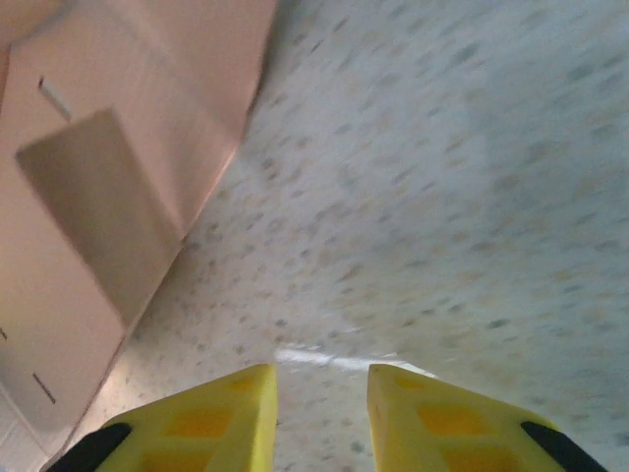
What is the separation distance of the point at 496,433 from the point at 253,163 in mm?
84

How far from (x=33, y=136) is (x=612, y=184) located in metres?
0.188

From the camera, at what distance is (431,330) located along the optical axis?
0.314 feet

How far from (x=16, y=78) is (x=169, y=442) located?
0.158m

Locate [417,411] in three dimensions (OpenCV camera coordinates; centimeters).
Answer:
(1.8, 3.1, 6.8)

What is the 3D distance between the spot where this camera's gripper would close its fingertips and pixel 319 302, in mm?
23

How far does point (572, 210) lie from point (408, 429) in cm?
5.3

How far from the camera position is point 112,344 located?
0.531ft

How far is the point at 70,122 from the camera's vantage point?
0.455ft

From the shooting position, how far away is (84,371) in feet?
0.591

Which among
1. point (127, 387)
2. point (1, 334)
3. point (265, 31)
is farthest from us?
point (1, 334)

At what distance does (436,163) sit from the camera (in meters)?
0.085

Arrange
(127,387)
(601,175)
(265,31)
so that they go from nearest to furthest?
(601,175) < (265,31) < (127,387)

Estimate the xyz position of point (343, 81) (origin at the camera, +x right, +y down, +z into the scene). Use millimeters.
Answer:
(6, -37, 90)

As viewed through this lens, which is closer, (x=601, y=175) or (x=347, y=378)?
(x=601, y=175)

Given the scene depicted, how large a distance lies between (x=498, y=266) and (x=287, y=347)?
0.066 m

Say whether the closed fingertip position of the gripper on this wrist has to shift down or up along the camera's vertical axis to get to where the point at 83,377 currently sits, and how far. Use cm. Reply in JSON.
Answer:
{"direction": "down", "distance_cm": 3.1}

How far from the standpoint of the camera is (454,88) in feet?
0.262

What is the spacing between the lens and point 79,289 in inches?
6.40

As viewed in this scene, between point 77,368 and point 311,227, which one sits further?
point 77,368

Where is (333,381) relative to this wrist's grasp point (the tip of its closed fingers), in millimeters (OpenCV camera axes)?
(4, 7, 21)

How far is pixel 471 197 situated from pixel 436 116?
1.9cm

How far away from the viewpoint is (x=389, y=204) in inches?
3.65

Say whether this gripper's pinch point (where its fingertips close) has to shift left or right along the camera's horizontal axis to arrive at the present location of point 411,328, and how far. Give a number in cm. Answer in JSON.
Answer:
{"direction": "right", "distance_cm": 2.3}

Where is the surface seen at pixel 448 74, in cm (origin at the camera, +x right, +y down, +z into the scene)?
(2.8, -3.5, 8.0)

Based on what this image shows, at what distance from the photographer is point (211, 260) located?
0.407ft

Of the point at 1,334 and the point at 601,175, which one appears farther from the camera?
the point at 1,334
